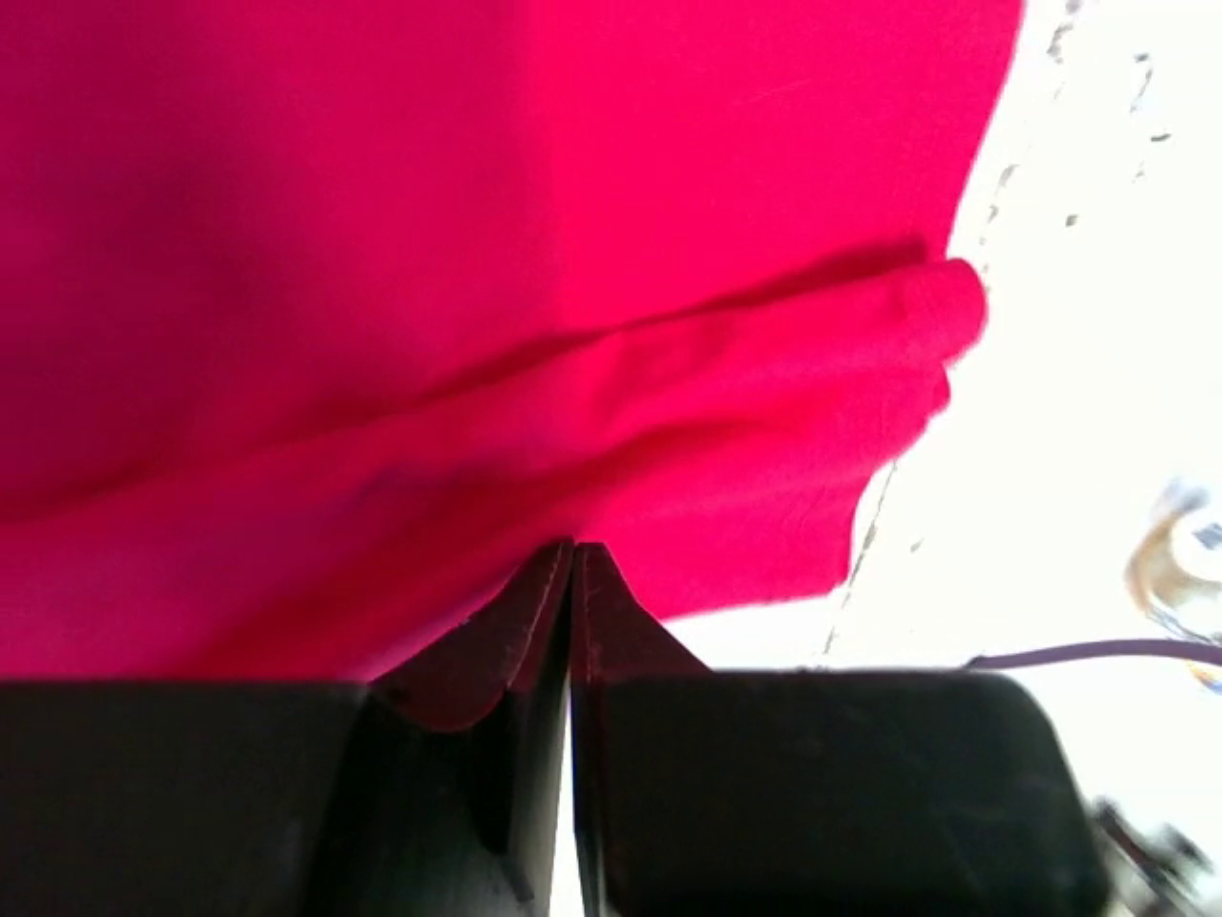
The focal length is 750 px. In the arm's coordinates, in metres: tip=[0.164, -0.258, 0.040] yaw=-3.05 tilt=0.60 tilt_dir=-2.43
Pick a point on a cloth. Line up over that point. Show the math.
Cloth: at (396, 295)
Where the gripper would land: (556, 533)
Offset right in the picture ≈ -0.025 m
Offset up in the picture ≈ 0.054 m
Picture right, in the arm's axes = (cos(yaw), sin(yaw)) = (cos(-3.05), sin(-3.05)) = (-0.996, -0.091)
Picture up, in the arm's axes = (-sin(yaw), cos(yaw)) = (0.091, -0.996)
Move = offset right × picture right + offset up × picture up = -0.025 × (-0.996, -0.091) + 0.054 × (0.091, -0.996) = (0.030, -0.052) m
Goal = tip + move = (0.164, -0.258) + (0.030, -0.052) = (0.194, -0.310) m
Distance to move = √(0.030² + (-0.052)²) = 0.060 m
Already lined up (within 0.02 m)? 0.060 ≥ 0.02, so no
